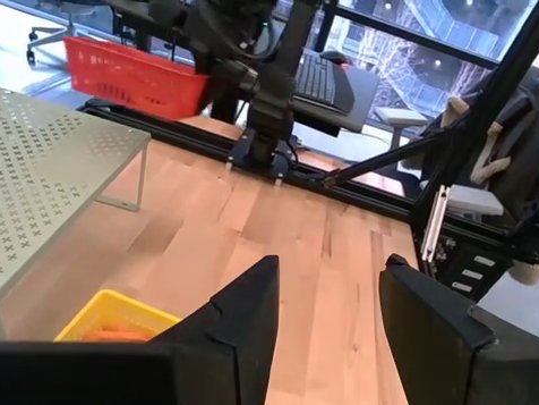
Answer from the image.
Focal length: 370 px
(1) How far forward until the jaws are level with the yellow tray at (x=111, y=311)? Write numbers in words.
Solution: Twenty-four centimetres.
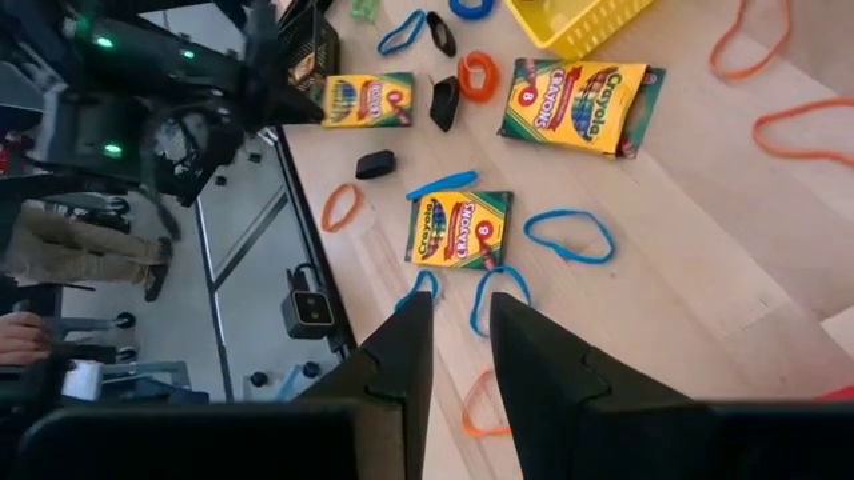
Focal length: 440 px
(2) How far forward until the jaws are level with the yellow crayon box at (x=366, y=99)? Write numbers in words.
Solution: Forty-three centimetres.
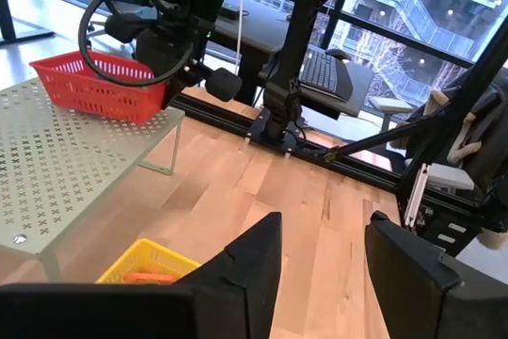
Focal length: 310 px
(3) How far forward until the jaws are level with the yellow tray at (x=149, y=257)? Write numbers in words.
Solution: Twenty-four centimetres.
